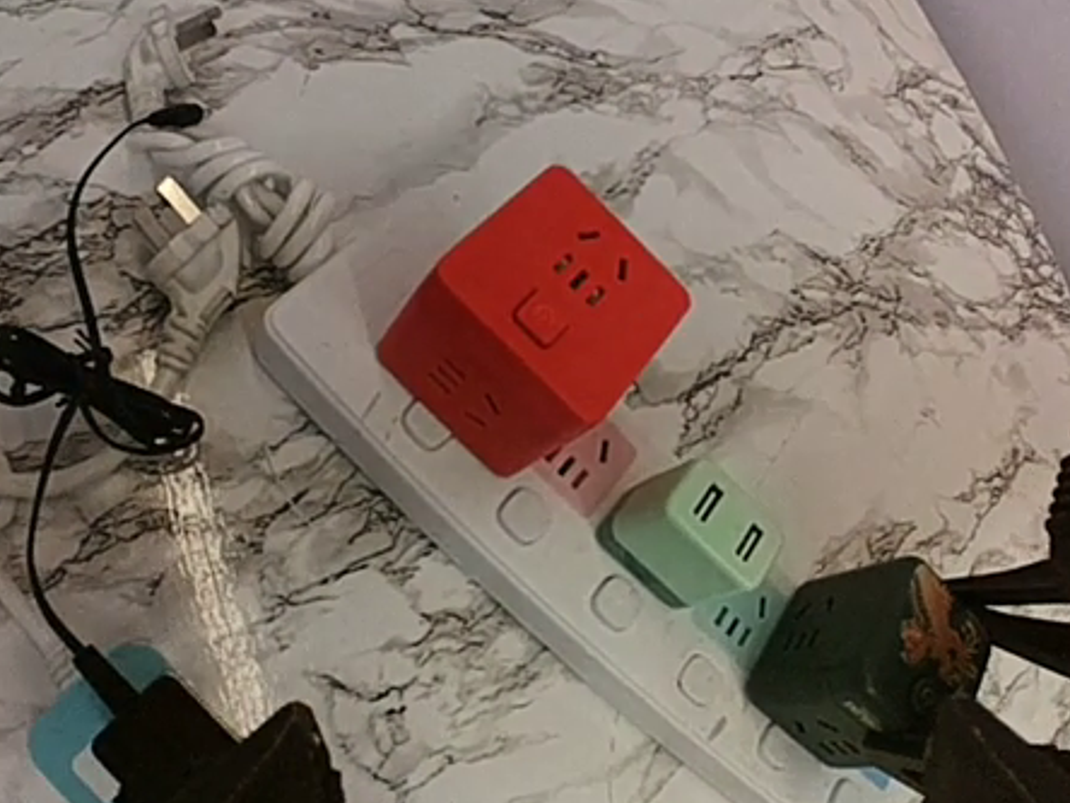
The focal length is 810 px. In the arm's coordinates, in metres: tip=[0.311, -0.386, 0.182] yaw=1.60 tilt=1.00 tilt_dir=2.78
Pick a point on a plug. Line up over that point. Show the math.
Plug: pixel (196, 266)
Spot straight below the gripper: (353, 717)
Offset right in the image: about -0.069 m
Offset up in the image: about 0.130 m
Image right, in the arm's axes = (cos(yaw), sin(yaw)) = (cos(1.60), sin(1.60)) = (-0.029, 1.000)
Image up, in the arm's axes = (-sin(yaw), cos(yaw)) = (-1.000, -0.029)
Move = offset right * image right + offset up * image up = -0.069 * (-0.029, 1.000) + 0.130 * (-1.000, -0.029) = (-0.128, -0.073) m
Goal = tip + move = (0.311, -0.386) + (-0.128, -0.073) = (0.183, -0.459) m
Length of the move = sqrt((-0.128)^2 + (-0.073)^2) = 0.147 m
Lined up already (within 0.02 m)? 0.147 >= 0.02, so no
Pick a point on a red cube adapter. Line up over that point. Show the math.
Red cube adapter: pixel (533, 326)
Spot straight below the gripper: (353, 717)
Offset right in the image: about 0.020 m
Offset up in the image: about 0.099 m
Image right, in the arm's axes = (cos(yaw), sin(yaw)) = (cos(1.60), sin(1.60)) = (-0.029, 1.000)
Image up, in the arm's axes = (-sin(yaw), cos(yaw)) = (-1.000, -0.029)
Move = offset right * image right + offset up * image up = 0.020 * (-0.029, 1.000) + 0.099 * (-1.000, -0.029) = (-0.100, 0.017) m
Goal = tip + move = (0.311, -0.386) + (-0.100, 0.017) = (0.211, -0.369) m
Length of the move = sqrt((-0.100)^2 + 0.017^2) = 0.101 m
Lined up already (within 0.02 m)? 0.101 >= 0.02, so no
